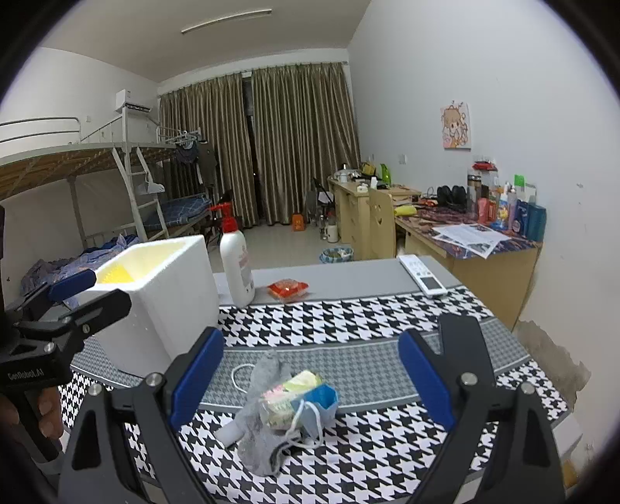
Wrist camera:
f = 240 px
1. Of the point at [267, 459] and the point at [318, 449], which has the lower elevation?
point at [318, 449]
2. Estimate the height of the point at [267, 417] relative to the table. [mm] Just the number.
58
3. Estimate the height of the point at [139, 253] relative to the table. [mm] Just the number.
152
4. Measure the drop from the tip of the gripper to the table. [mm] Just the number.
167
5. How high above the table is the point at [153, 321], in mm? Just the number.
119
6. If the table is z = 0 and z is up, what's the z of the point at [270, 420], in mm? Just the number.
57
